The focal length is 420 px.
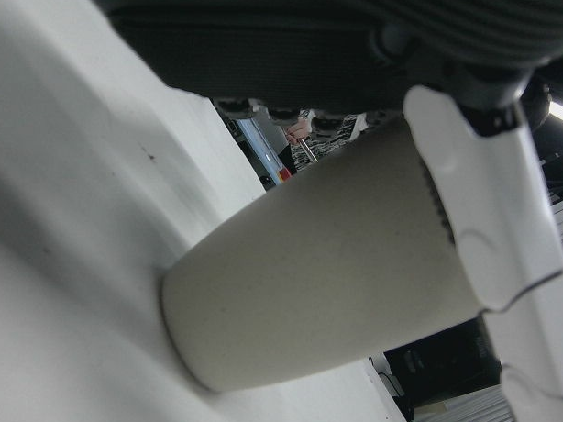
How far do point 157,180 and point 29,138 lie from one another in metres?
0.086

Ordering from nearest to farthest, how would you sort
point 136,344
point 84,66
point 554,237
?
point 554,237
point 136,344
point 84,66

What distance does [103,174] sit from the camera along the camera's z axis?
16.1 cm

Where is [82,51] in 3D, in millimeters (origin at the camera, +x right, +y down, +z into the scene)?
(-94, -75, 201)

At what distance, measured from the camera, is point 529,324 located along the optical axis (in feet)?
0.259

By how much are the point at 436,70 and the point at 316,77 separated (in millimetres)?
24

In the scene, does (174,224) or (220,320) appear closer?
(220,320)

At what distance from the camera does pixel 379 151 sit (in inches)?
4.38

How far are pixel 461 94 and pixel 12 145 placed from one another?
0.115 meters

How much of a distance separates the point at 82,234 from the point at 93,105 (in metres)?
0.079

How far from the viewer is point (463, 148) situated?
7.2cm

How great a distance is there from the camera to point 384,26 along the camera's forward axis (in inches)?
2.81

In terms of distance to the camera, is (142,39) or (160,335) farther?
(160,335)

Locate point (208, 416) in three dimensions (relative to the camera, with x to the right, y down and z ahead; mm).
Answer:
(-26, 72, 148)

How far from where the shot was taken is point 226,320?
128mm

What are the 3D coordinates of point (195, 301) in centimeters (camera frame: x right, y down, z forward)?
(-2.7, 2.9, 13.4)

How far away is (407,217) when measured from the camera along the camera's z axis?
0.350 ft

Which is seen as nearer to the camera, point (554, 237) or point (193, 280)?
point (554, 237)

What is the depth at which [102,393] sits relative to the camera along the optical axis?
4.13 inches

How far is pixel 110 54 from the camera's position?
240 millimetres

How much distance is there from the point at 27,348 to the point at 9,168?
0.050 metres

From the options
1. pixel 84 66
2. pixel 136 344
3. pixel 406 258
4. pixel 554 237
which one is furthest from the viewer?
pixel 84 66

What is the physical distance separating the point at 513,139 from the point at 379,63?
0.028 metres
